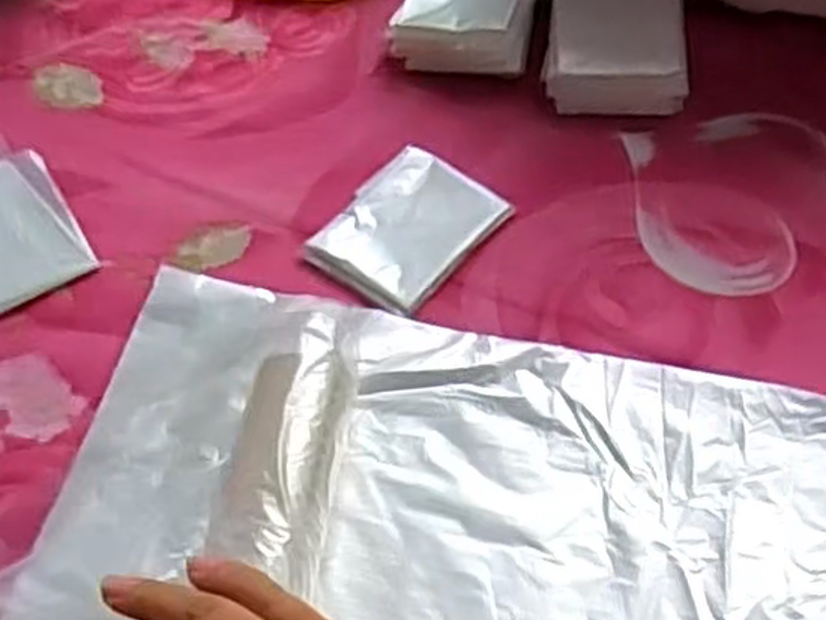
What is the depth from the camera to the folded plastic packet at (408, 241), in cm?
47.1
